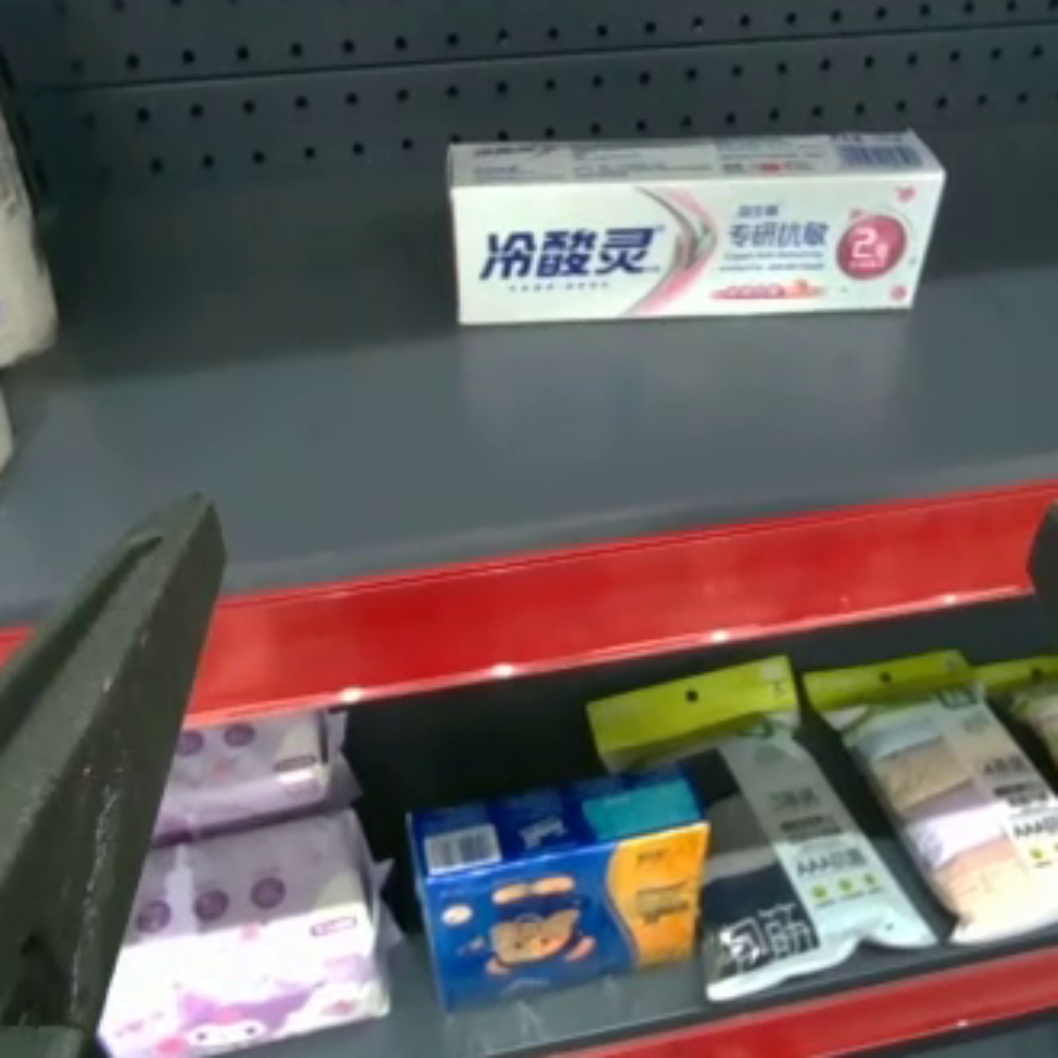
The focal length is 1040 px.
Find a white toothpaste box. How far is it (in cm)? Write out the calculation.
Location: (699, 229)
Edges: (455, 235), (934, 222)
Size in pixels = √((934 - 455)² + (235 - 222)²) = 479 px
Actual size ≈ 19.3 cm
Depth = focal length × actual size / size in pixels = 1040 × 19.3 / 479 = 41.9 cm
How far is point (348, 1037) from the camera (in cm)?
64.0
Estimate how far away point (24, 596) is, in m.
0.324
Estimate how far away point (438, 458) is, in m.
0.369
